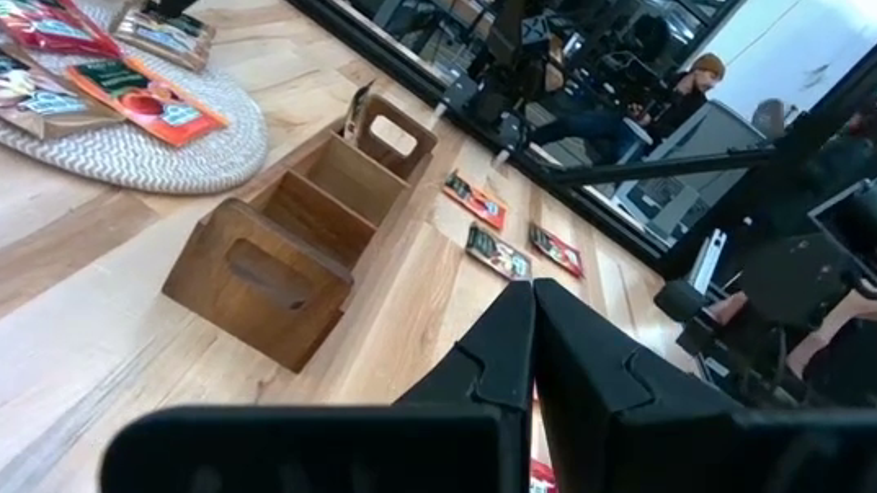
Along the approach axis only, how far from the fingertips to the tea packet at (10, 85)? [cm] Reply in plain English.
Counting only the direction the gripper points, the tea packet at (10, 85) is ahead of the jaw tips by 18.1 centimeters.
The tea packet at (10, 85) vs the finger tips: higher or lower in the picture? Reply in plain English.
The tea packet at (10, 85) is higher in the picture.
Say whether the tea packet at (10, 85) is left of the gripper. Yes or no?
Yes.
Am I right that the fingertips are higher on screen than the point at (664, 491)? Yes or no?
Yes.
